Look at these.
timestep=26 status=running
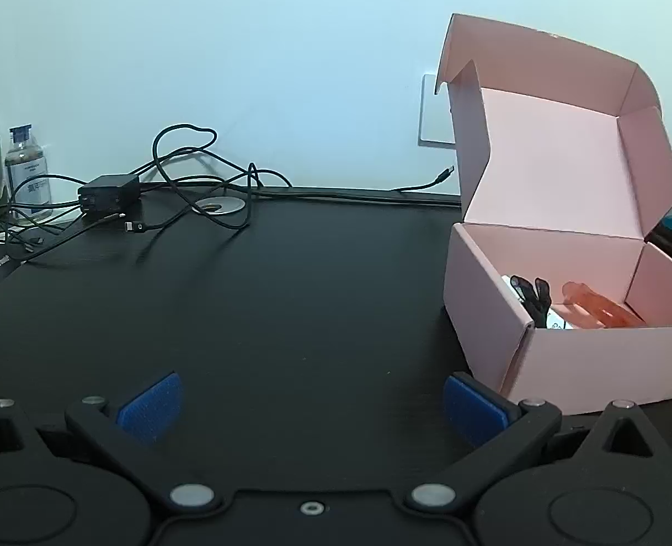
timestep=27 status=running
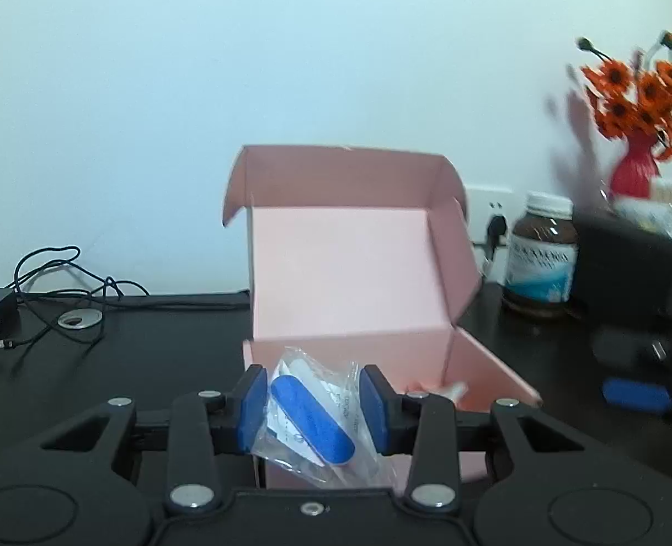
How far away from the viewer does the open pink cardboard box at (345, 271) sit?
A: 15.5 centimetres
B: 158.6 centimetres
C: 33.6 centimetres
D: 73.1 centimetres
C

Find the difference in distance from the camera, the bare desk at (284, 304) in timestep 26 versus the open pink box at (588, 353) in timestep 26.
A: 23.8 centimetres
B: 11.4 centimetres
B

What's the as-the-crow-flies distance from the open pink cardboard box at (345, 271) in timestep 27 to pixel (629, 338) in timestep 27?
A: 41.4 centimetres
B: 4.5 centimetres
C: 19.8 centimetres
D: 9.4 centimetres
A

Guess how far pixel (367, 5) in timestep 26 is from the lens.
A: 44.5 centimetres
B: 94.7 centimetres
A

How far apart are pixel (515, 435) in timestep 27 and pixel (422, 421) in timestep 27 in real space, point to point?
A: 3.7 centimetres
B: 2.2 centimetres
B

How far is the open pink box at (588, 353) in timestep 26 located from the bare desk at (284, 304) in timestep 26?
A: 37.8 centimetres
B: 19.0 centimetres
B

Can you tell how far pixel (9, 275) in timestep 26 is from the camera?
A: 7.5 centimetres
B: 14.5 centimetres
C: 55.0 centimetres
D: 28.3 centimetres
D

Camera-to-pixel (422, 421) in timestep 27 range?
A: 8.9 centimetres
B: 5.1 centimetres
A

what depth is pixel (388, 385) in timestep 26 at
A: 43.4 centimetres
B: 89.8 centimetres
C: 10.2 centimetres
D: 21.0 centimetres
D

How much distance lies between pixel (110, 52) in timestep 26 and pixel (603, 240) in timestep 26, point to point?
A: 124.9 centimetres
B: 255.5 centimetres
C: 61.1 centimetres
C

